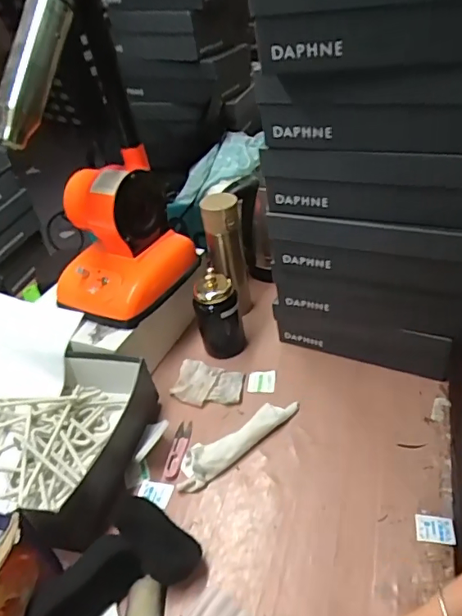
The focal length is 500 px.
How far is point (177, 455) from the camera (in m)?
0.759
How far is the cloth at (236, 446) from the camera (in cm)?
75.8
